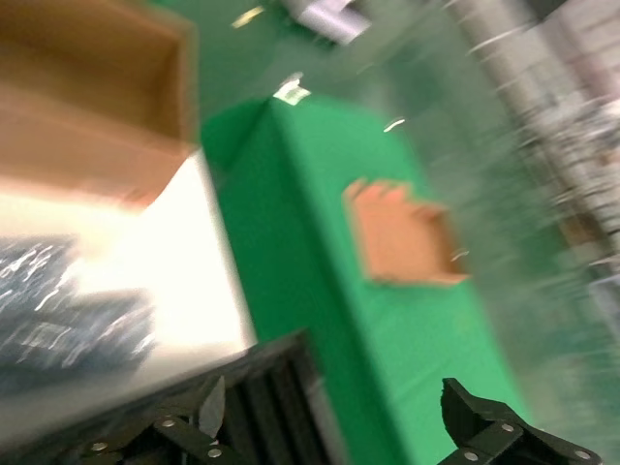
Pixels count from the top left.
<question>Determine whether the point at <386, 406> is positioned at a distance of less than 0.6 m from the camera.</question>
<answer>No.</answer>
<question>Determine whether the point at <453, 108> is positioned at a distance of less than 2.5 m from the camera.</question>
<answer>No.</answer>
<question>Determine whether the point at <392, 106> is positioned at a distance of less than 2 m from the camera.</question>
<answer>No.</answer>
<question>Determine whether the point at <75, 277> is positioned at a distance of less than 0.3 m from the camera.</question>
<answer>No.</answer>
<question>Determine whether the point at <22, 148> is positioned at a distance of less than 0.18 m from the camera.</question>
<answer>No.</answer>
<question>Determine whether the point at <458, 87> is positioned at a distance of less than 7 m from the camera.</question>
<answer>Yes.</answer>
